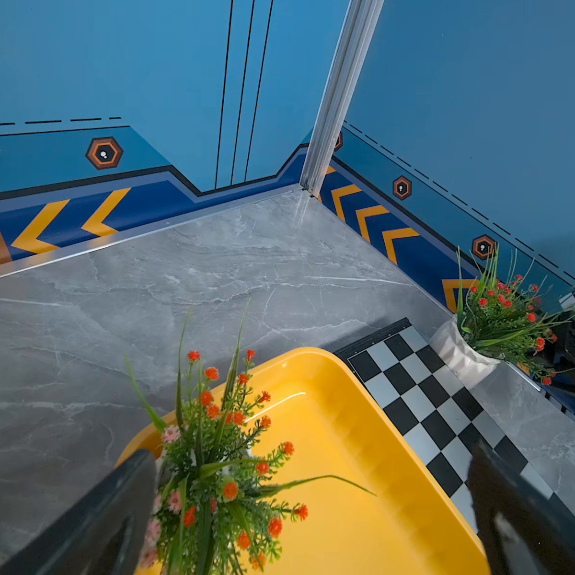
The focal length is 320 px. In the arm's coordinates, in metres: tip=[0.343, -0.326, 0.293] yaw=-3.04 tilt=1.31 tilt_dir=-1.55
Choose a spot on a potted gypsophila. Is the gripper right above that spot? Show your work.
Potted gypsophila: at (220, 516)
Where the gripper would land: (245, 552)
Gap right in the picture: about -0.015 m
Gap up in the picture: about 0.016 m
Picture right, in the arm's axes = (cos(yaw), sin(yaw)) = (cos(-3.04), sin(-3.04)) = (-0.995, -0.101)
Picture up, in the arm's axes = (-sin(yaw), cos(yaw)) = (0.101, -0.995)
Move = gap right * picture right + gap up * picture up = -0.015 * (-0.995, -0.101) + 0.016 * (0.101, -0.995) = (0.017, -0.014) m
Goal = tip + move = (0.343, -0.326) + (0.017, -0.014) = (0.360, -0.340) m
Length of the move = sqrt(0.017^2 + (-0.014)^2) = 0.022 m
Lined up (within 0.02 m)? 0.022 >= 0.02, so no
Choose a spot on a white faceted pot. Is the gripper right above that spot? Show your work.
White faceted pot: at (472, 366)
Where the gripper would land: (245, 552)
Gap right in the picture: about 0.304 m
Gap up in the picture: about 0.228 m
Picture right, in the arm's axes = (cos(yaw), sin(yaw)) = (cos(-3.04), sin(-3.04)) = (-0.995, -0.101)
Picture up, in the arm's axes = (-sin(yaw), cos(yaw)) = (0.101, -0.995)
Move = gap right * picture right + gap up * picture up = 0.304 * (-0.995, -0.101) + 0.228 * (0.101, -0.995) = (-0.279, -0.258) m
Goal = tip + move = (0.343, -0.326) + (-0.279, -0.258) = (0.064, -0.584) m
Length of the move = sqrt((-0.279)^2 + (-0.258)^2) = 0.380 m
Lined up (within 0.02 m)? 0.380 >= 0.02, so no
